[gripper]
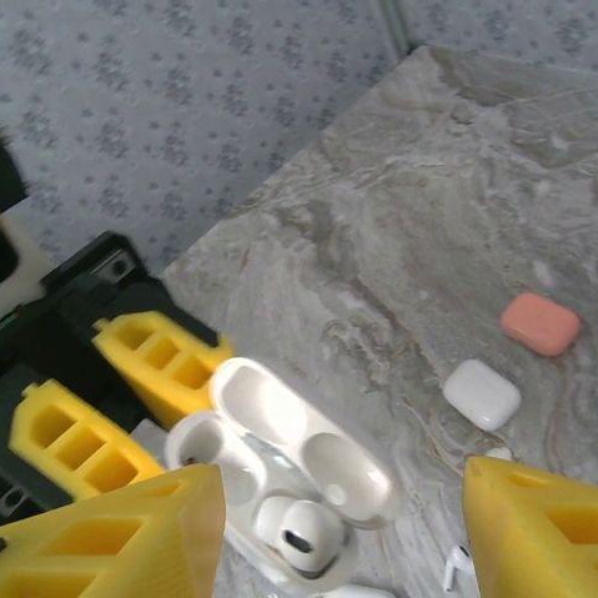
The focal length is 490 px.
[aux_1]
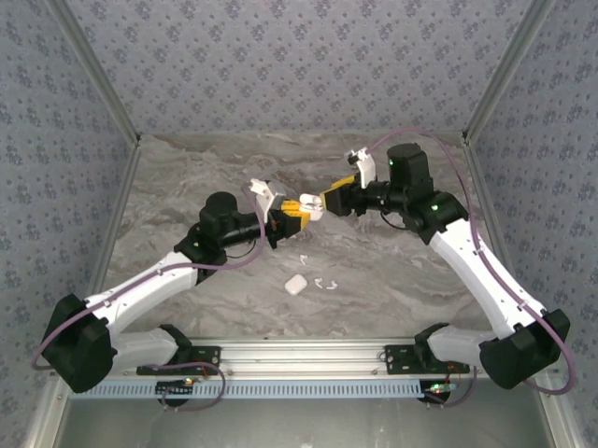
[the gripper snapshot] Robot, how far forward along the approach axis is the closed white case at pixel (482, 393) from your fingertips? The closed white case at pixel (482, 393) lies ahead of the gripper tips, along the gripper axis, by 24.9 cm.
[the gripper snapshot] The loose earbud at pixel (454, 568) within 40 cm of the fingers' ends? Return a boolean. true
